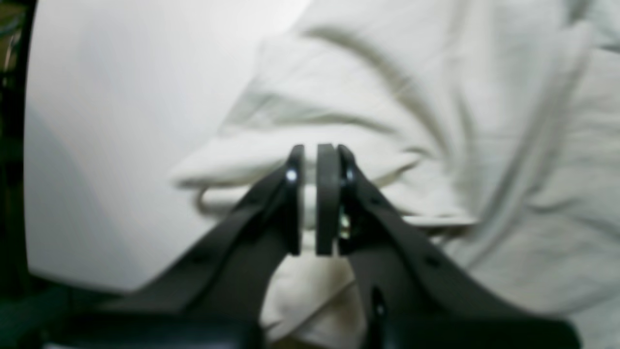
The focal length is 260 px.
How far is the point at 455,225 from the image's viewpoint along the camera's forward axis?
178 mm

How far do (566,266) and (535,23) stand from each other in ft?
0.512

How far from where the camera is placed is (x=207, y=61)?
0.227m

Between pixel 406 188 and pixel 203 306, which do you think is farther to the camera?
pixel 406 188

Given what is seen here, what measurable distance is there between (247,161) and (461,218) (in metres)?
0.162

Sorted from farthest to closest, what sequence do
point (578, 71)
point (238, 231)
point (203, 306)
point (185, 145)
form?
point (185, 145), point (578, 71), point (238, 231), point (203, 306)

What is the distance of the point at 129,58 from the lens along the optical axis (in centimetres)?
24.8

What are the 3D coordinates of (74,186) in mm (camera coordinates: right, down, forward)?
(-248, 10, 268)

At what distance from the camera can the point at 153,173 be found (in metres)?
0.243

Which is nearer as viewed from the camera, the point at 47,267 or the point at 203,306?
the point at 203,306

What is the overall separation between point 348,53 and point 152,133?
7.42 inches

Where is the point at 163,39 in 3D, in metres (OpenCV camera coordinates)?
(-0.138, -0.125, 0.238)

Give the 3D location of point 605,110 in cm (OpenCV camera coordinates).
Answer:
(17.6, -4.0, 15.6)

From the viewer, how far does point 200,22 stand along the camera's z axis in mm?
228

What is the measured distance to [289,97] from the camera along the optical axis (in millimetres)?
208

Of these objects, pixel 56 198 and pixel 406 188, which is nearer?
pixel 406 188

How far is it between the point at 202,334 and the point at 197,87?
0.769 feet

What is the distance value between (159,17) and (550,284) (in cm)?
37.0

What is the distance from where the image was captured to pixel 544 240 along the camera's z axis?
0.166 metres

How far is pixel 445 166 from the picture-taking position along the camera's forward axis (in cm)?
18.0

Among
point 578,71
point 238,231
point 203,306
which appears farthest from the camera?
point 578,71

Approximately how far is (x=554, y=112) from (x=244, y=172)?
0.217 meters

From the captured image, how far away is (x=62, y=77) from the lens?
0.885 ft
